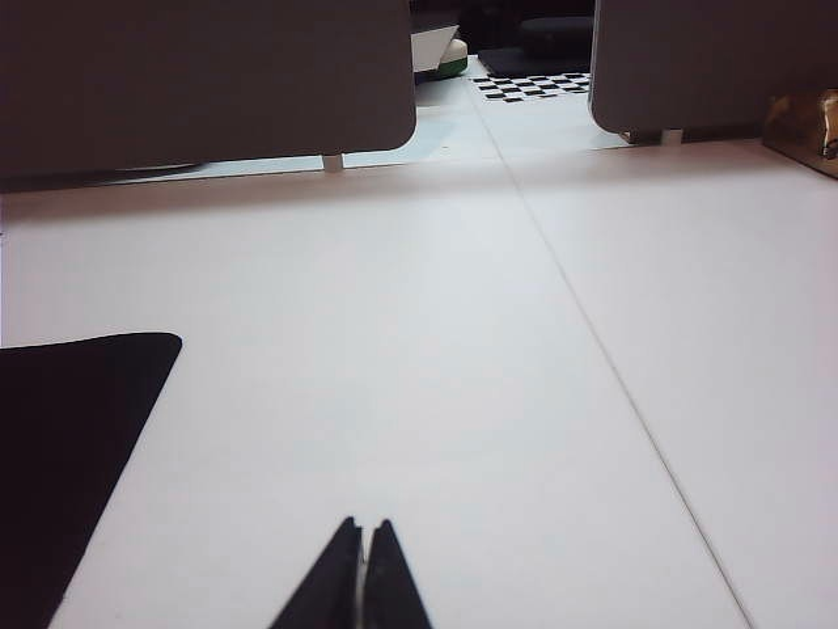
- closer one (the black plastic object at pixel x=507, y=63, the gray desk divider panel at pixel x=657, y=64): The gray desk divider panel.
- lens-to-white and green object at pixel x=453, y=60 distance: 1.122 metres.
